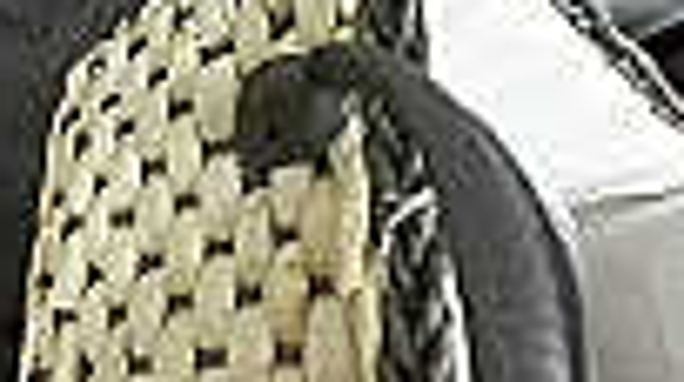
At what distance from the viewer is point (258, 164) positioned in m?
0.165

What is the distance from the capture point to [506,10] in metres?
0.234

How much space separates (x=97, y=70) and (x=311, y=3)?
0.108 meters

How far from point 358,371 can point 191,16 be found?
0.130 m

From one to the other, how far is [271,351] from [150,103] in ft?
0.328

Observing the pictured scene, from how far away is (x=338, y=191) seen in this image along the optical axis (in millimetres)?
147

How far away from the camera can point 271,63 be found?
0.529 feet

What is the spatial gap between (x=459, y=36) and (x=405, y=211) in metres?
0.132

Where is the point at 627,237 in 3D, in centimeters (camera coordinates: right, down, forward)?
(19.3, 3.2, 41.8)

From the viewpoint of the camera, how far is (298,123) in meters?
0.152

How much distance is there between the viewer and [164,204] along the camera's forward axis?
187 mm

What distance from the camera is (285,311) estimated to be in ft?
0.488

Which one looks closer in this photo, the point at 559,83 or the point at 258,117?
the point at 258,117

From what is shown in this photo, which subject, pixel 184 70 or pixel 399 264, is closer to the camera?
pixel 399 264

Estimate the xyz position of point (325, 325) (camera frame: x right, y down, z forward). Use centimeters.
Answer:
(-0.4, 3.2, 14.1)

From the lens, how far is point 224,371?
0.516 feet

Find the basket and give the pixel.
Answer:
[238,251]

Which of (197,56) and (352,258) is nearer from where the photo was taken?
(352,258)
